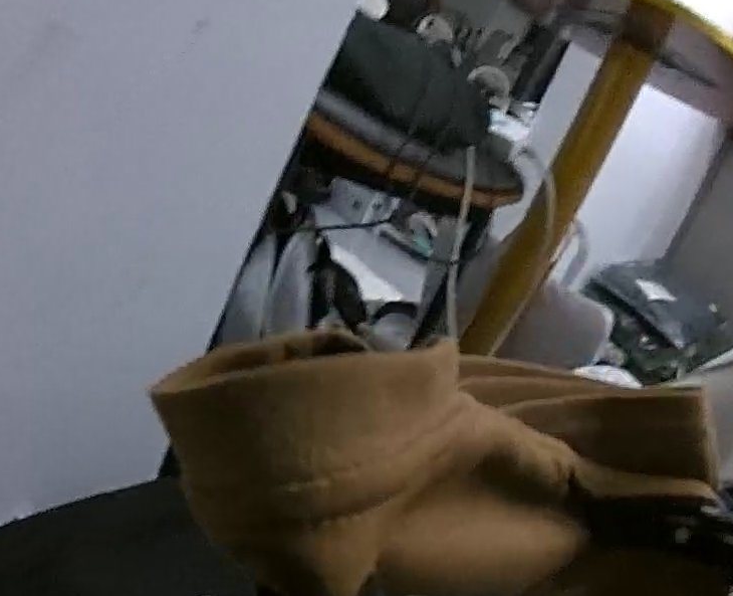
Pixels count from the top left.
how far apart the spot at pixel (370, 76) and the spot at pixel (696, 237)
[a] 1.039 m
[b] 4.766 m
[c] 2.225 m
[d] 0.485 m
c

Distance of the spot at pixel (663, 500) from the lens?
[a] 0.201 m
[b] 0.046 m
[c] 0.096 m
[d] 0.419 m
a

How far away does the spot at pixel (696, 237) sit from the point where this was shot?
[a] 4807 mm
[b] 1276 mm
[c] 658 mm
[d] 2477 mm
d

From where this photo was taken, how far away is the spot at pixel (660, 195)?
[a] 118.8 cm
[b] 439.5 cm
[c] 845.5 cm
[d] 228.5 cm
d

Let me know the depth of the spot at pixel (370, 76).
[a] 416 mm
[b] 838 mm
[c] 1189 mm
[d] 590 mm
d

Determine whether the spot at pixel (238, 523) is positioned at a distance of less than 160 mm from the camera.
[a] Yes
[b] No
a

